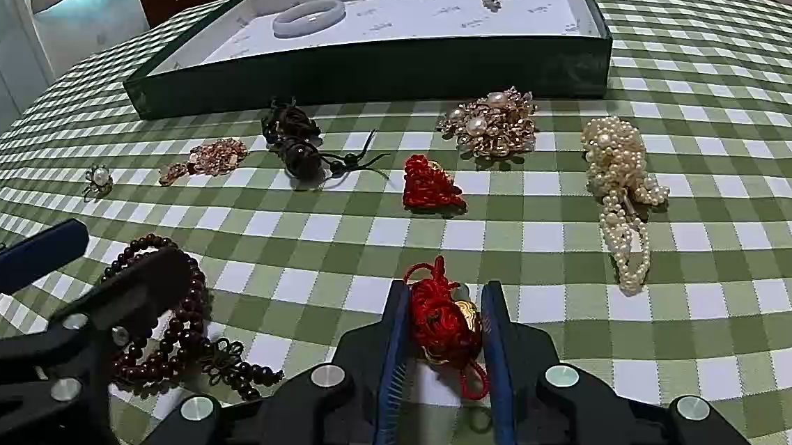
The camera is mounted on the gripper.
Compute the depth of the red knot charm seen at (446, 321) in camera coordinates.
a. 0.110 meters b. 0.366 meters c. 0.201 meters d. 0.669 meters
a. 0.110 meters
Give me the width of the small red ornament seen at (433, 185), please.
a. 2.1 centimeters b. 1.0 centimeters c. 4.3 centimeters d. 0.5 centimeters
a. 2.1 centimeters
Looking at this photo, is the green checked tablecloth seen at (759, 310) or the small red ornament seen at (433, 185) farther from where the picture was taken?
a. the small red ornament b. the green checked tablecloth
a. the small red ornament
